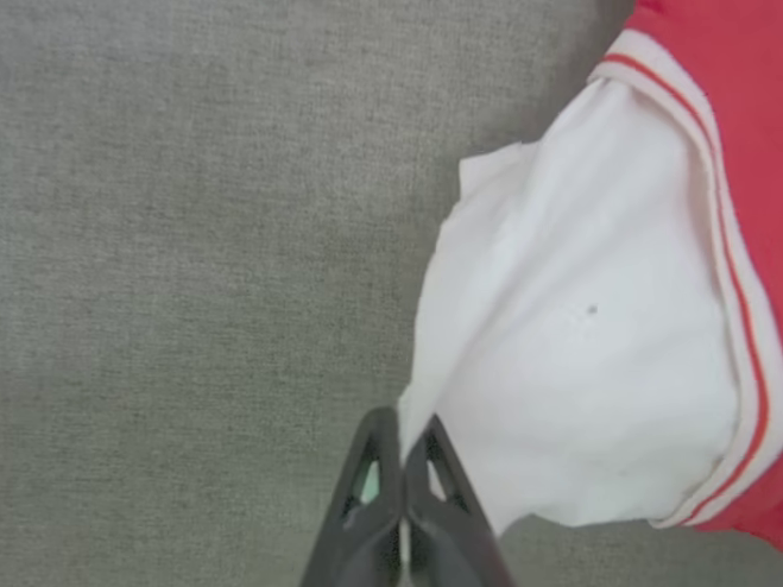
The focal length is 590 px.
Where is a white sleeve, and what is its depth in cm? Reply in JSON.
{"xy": [574, 371], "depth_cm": 14.0}
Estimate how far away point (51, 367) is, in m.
0.163
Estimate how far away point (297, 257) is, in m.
0.170
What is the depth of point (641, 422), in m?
0.151
